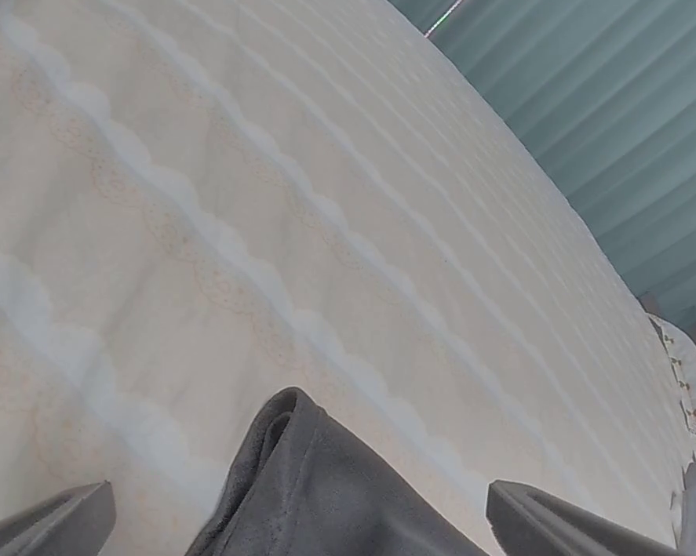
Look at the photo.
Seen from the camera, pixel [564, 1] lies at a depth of 113.0 cm.
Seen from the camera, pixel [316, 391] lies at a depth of 15.0 cm.
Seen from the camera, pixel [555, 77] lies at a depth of 126.5 cm.
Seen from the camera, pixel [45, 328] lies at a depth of 9.5 cm.
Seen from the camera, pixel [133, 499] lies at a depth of 9.0 cm.
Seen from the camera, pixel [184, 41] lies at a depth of 21.6 cm.
